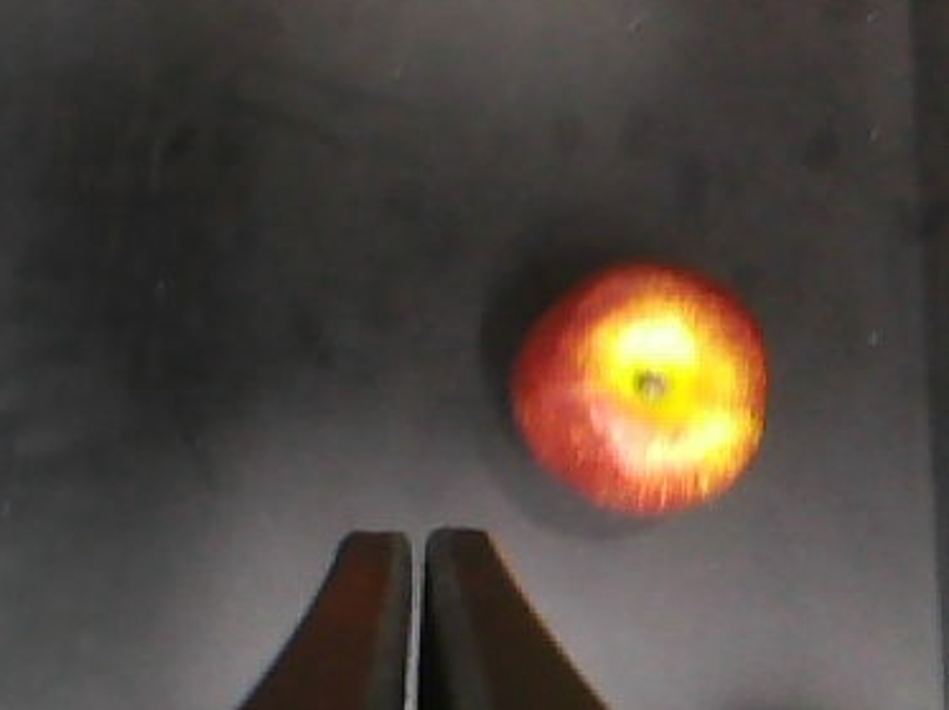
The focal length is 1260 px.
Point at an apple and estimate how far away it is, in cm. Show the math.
Position in the image: (642, 375)
Edges: (540, 316), (751, 457)
Apparent span = sqrt((751 - 540)**2 + (457 - 316)**2) = 254 px
Real span ~ 7.3 cm
Depth = focal length * real span / apparent span = 1260 * 7.3 / 254 = 36.2 cm
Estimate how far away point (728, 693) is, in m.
0.410
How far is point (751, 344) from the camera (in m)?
0.367
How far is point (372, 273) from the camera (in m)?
0.441
